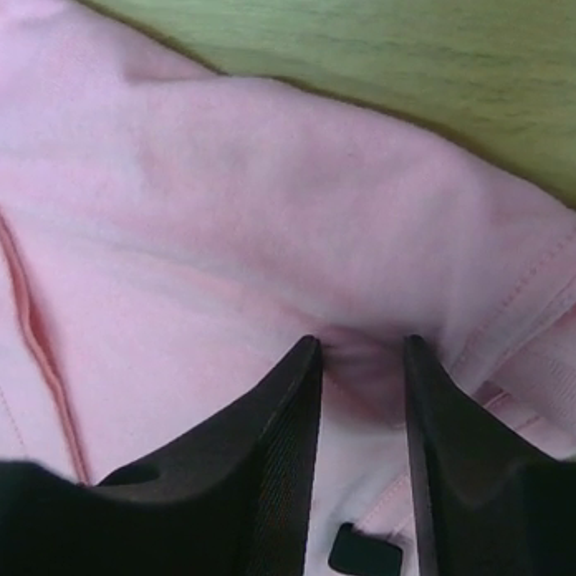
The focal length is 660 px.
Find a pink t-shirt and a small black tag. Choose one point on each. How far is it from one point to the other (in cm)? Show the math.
Pink t-shirt: pixel (103, 227), depth ≈ 15.1 cm
Small black tag: pixel (360, 555), depth ≈ 17.6 cm
Difference across the image ≈ 10.5 cm
Depth difference = 17.6 − 15.1 = 2.5 cm
Distance = √(difference across the image² + depth difference²) = √(10.5² + 2.5²) = 10.8 cm
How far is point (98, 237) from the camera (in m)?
0.154
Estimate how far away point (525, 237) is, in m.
0.132
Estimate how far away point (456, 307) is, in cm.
14.1
